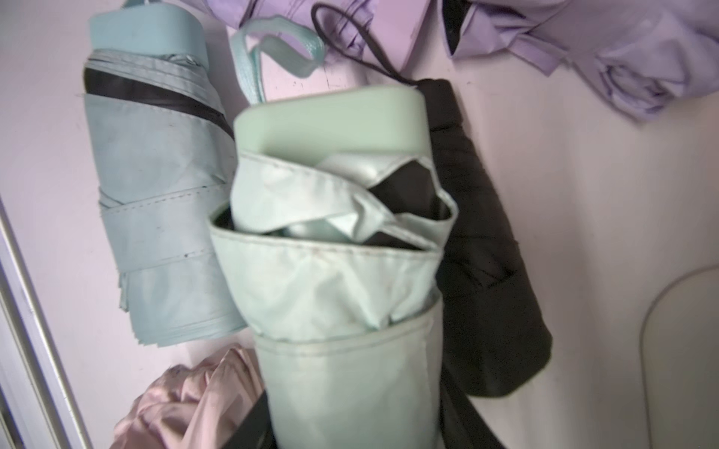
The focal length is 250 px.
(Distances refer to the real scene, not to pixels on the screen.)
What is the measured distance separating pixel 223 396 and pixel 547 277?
0.199 m

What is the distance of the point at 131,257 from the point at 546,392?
258 millimetres

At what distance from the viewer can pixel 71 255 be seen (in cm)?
15.9

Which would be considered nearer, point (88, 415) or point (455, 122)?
point (455, 122)

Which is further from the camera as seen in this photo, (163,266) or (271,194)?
(163,266)

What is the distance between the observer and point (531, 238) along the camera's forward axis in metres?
0.161

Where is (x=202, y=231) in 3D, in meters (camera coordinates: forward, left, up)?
(0.122, 0.077, -0.004)

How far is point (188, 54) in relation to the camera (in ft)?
0.417

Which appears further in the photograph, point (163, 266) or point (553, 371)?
point (553, 371)

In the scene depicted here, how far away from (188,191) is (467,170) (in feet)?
0.442

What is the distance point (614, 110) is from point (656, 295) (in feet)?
0.383

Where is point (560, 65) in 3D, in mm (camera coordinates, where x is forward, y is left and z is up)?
(153, -121, 89)

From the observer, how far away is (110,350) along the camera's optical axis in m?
0.163

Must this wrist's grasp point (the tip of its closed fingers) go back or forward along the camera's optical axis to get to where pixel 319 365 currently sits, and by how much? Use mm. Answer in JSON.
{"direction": "back", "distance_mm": 44}

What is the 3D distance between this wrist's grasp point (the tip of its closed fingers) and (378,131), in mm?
80

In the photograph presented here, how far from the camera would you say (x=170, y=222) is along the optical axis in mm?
120

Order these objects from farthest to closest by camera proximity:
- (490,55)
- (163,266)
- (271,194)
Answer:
(490,55), (163,266), (271,194)

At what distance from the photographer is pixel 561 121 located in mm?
155

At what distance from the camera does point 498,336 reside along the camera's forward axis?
4.88 inches

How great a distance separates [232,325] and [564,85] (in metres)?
0.228

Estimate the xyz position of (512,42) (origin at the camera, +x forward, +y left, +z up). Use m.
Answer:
(0.142, -0.085, 0.094)

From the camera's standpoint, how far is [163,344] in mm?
127

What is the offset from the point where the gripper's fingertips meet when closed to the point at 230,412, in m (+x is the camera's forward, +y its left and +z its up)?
(0.032, 0.067, -0.039)

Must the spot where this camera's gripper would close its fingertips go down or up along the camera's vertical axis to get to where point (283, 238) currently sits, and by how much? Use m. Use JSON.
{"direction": "up", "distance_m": 0.048}

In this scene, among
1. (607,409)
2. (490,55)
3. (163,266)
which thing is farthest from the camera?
(607,409)

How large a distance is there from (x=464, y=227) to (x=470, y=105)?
0.077 metres

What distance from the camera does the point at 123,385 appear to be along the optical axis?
16.5 centimetres
